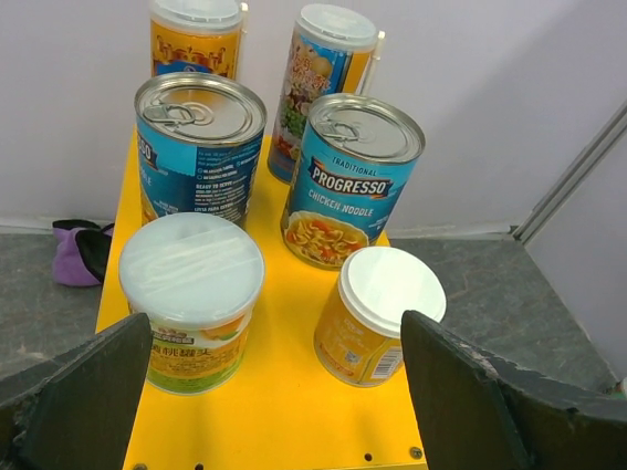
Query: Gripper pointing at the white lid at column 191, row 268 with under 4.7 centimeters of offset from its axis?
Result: No
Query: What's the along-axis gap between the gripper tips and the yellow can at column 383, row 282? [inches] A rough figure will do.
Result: 3 inches
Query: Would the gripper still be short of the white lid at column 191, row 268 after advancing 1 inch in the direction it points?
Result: Yes
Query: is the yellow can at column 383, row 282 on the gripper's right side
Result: Yes
